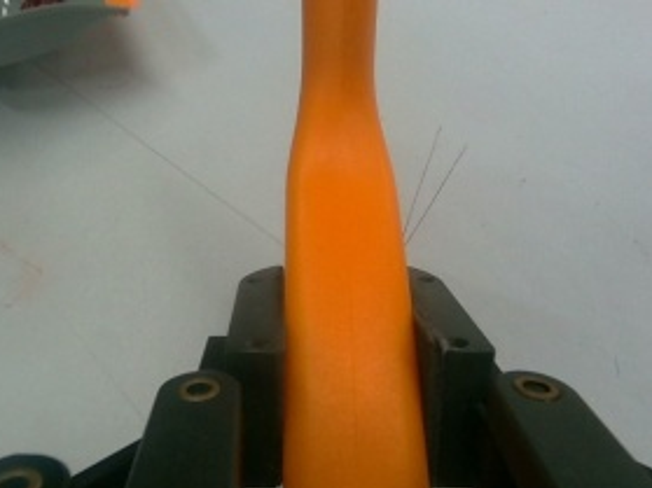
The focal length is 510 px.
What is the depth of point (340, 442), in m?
0.076
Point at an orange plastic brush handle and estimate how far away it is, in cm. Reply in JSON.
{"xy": [356, 449], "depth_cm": 7.5}
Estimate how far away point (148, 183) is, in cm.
26.7
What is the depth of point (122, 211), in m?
0.259
